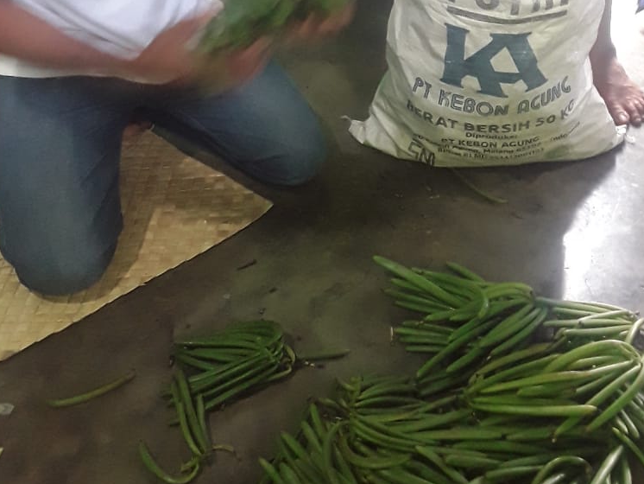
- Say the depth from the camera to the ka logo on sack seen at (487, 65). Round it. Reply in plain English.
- The distance from the camera to the ka logo on sack seen at (487, 65) comes out to 2.4 m.
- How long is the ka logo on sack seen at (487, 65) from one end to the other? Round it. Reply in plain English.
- Based on the photo, the length of the ka logo on sack seen at (487, 65) is estimated at 0.2 m.
